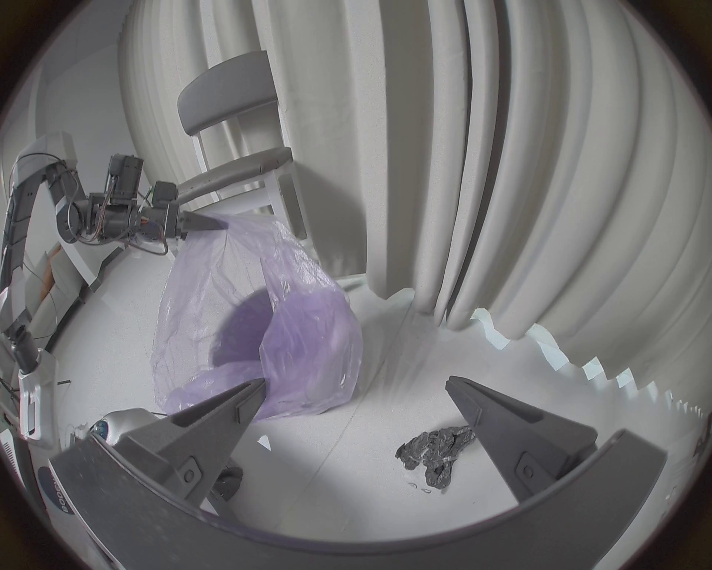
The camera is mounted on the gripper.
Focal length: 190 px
Query: Distance of the spot at <494, 380> from the lens?
Result: Seen from the camera, the spot at <494, 380> lies at a depth of 388 mm.
Query: Find the distance between the spot at <364, 396> and the camera.
Result: Seen from the camera, the spot at <364, 396> lies at a depth of 417 mm.
Query: In this picture, how far from the camera is the spot at <457, 358>?
Result: The distance between the lens and the spot at <457, 358> is 448 mm.
Query: the camera and the spot at <388, 238> more than 300 mm apart? (yes/no)
Result: yes
Query: From the viewpoint of this shot, is the spot at <470, 278> under 300 mm away? (yes/no)
Result: no
Query: I'd like the distance from the camera to the spot at <294, 135>.
Result: Relative to the camera, the spot at <294, 135> sits at a depth of 353 mm.
Query: Distance of the spot at <389, 188> from the lens?
Result: The z-distance from the camera to the spot at <389, 188> is 344 mm.
Query: Say how far the spot at <494, 380> is from the spot at <388, 238>.
Result: A string stretched from the spot at <494, 380> to the spot at <388, 238> would measure 444 mm.
